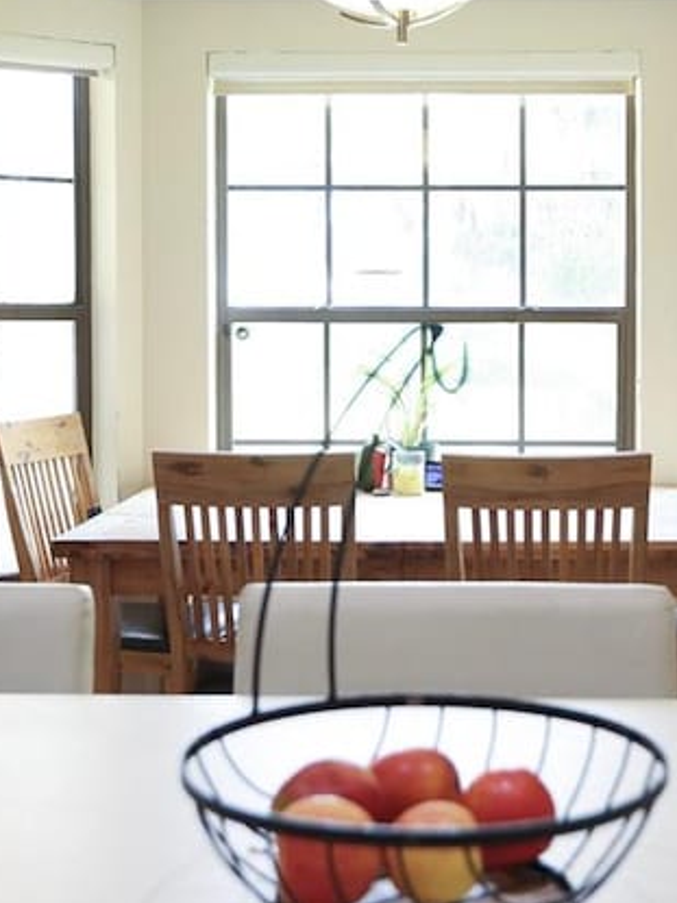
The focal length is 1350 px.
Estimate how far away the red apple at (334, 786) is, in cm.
94.6
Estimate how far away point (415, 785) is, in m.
0.960
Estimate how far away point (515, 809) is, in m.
0.945
